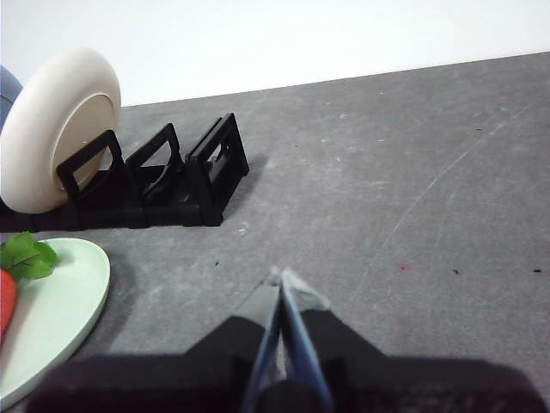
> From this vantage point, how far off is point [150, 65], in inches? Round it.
~31 inches
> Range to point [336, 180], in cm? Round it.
~42 centimetres
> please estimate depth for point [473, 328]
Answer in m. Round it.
~0.24 metres
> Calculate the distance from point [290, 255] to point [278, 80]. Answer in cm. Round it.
~51 centimetres
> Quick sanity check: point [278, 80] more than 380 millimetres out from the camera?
yes
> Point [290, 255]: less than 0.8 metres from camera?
yes
